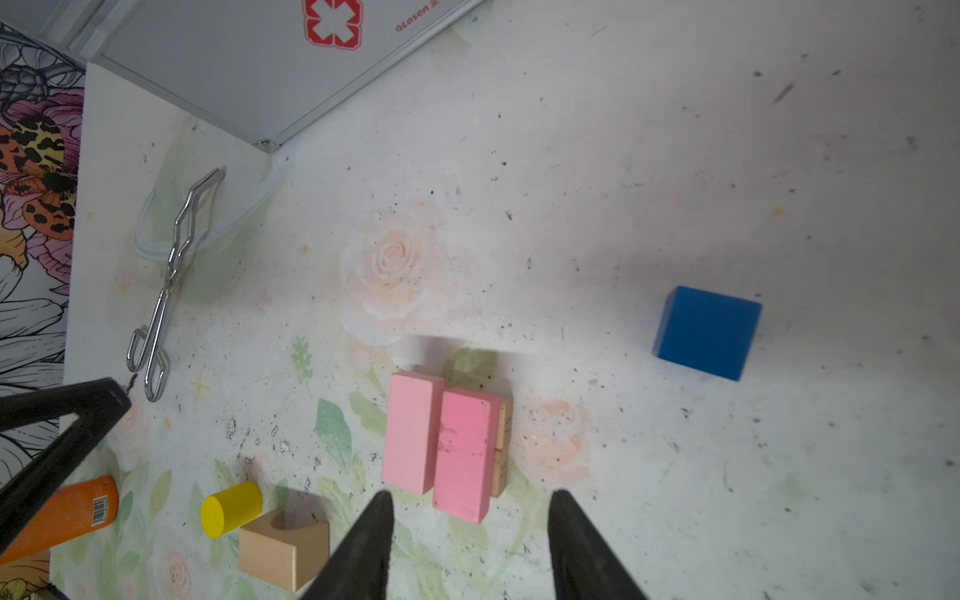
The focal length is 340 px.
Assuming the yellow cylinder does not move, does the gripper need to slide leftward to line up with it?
Yes.
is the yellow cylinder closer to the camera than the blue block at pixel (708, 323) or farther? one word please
Farther.
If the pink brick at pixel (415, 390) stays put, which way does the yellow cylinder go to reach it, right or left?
Right.
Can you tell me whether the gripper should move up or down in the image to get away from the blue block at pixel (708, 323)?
Down.
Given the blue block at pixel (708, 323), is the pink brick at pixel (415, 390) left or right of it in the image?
Left.
